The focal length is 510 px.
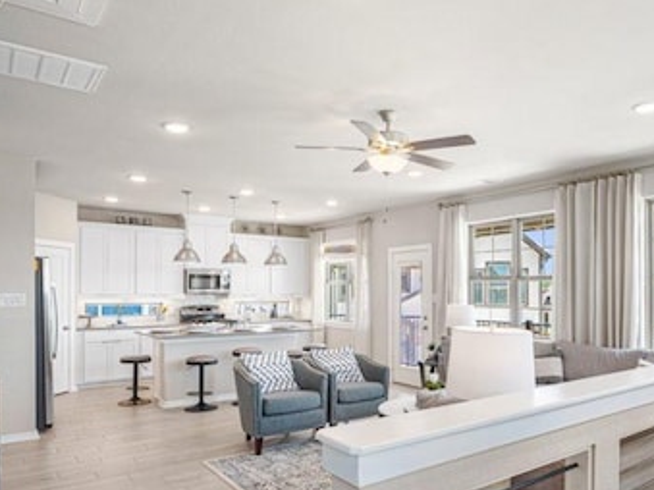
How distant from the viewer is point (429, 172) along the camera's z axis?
223 inches

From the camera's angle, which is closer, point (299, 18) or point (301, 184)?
point (299, 18)

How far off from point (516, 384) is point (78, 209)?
8152 millimetres

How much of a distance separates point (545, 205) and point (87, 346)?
22.6 ft

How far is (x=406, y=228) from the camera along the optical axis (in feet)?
25.8

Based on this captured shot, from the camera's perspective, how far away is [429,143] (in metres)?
3.35

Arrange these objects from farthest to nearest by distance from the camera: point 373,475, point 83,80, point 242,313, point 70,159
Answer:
point 242,313, point 70,159, point 83,80, point 373,475

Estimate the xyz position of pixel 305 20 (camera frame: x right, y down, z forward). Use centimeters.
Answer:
(-7, -105, 254)

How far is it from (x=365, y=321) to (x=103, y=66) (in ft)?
20.3

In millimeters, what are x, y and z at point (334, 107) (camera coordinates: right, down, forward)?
(92, -947, 3664)

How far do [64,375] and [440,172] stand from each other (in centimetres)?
602

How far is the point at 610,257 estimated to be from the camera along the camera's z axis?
15.5 ft

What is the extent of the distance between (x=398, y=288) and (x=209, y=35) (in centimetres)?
577

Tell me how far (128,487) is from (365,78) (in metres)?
3.47

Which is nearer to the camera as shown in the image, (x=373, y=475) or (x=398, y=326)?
(x=373, y=475)

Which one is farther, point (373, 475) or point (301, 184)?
point (301, 184)

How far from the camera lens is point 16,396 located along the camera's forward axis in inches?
206

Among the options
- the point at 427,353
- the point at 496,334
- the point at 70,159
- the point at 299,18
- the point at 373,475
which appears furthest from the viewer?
the point at 427,353

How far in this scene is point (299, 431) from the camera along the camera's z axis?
4.96 meters

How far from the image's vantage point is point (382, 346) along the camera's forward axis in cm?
820

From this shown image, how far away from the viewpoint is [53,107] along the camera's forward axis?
401cm

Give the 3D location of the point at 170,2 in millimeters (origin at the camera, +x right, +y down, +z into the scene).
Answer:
(-665, -1067, 2488)

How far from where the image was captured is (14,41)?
2959 millimetres
